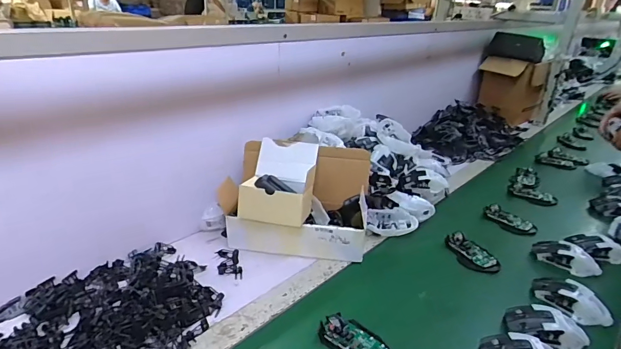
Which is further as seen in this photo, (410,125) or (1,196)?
(410,125)

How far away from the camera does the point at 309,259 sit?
73.8 cm

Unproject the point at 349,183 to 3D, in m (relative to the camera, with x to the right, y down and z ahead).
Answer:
(0.078, 0.018, 0.772)

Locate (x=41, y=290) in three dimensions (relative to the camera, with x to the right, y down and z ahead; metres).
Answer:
(-0.420, 0.181, 0.600)

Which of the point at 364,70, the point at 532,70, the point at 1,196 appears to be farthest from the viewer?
the point at 532,70

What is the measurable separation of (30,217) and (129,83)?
26.3 cm

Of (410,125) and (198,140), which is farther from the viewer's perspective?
(410,125)

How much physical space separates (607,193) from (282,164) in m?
0.887

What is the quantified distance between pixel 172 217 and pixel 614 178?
1.262 metres

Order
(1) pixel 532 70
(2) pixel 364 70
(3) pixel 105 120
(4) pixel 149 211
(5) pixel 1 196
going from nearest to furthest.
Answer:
(5) pixel 1 196, (3) pixel 105 120, (4) pixel 149 211, (2) pixel 364 70, (1) pixel 532 70

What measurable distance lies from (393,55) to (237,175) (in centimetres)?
88.4

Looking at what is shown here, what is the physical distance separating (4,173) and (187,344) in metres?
0.371

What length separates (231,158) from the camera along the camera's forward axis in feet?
2.655

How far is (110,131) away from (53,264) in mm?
234

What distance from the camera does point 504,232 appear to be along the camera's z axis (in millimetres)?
871

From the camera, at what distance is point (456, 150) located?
132.0 centimetres

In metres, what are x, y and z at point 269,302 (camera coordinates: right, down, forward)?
(-0.066, 0.208, 0.627)

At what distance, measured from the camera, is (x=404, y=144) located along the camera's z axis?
1.040 m

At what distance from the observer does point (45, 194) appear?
2.004 ft

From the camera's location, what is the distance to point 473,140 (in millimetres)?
1408

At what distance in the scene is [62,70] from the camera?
0.586m

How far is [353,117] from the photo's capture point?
0.962 metres
